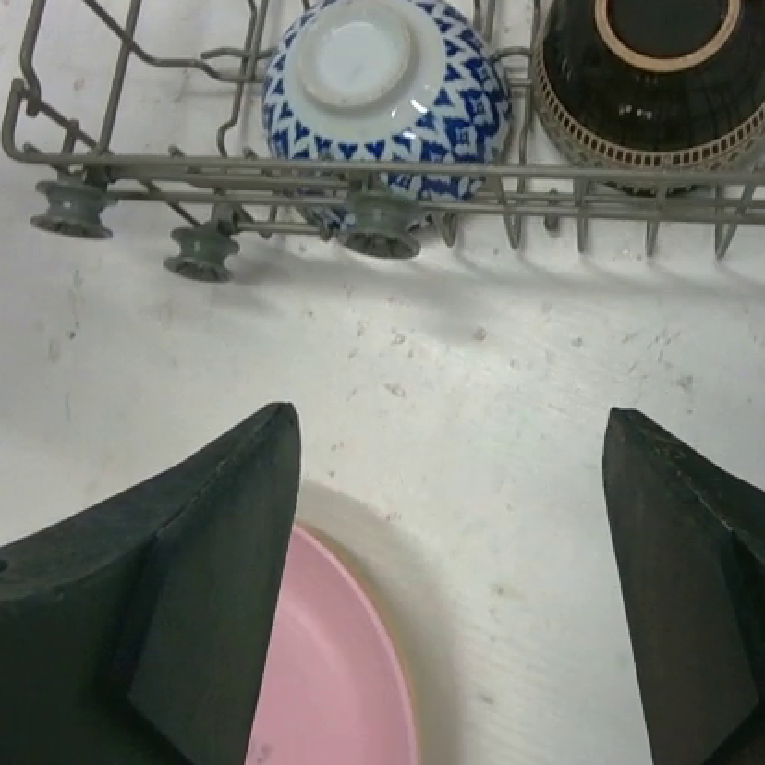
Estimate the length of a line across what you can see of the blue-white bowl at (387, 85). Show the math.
Actual size ~ 10.1 cm
Edges: (267, 70), (503, 74)
Size in the image = sqrt((503 - 267)**2 + (74 - 70)**2) = 236 px
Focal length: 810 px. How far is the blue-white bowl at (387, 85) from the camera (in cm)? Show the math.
Distance from the camera = focal length * actual size / size in the image = 810 * 10.1 / 236 = 34.7 cm
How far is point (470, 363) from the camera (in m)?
0.354
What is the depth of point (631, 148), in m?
0.322
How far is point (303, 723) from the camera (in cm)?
31.9
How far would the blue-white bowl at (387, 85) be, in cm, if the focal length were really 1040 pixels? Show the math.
Distance from the camera = focal length * actual size / size in the image = 1040 * 10.1 / 236 = 44.5 cm
